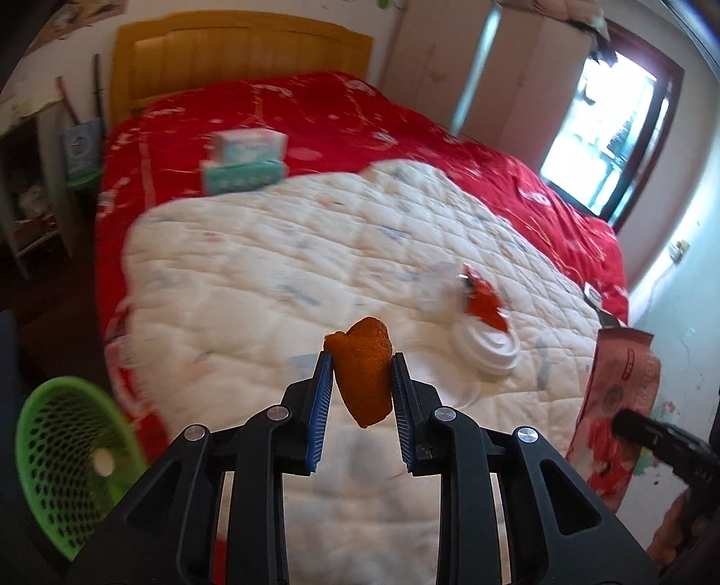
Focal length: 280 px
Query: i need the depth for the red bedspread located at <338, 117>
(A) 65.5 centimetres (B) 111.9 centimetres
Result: (B)
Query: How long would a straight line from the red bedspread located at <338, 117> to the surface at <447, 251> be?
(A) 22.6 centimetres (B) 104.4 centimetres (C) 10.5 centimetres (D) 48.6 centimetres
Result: (B)
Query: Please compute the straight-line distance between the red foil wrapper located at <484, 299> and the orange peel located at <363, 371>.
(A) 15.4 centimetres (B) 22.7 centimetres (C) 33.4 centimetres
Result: (B)
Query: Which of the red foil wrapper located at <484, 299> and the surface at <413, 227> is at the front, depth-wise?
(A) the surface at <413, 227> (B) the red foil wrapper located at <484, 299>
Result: (B)
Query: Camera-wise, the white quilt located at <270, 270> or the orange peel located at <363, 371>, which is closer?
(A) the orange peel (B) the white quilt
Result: (A)
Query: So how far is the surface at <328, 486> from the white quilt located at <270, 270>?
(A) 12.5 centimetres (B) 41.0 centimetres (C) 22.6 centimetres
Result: (C)
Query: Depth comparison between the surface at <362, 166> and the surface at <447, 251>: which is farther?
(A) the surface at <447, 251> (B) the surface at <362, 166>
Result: (B)
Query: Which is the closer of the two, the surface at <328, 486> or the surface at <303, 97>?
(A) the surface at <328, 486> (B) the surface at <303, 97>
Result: (A)
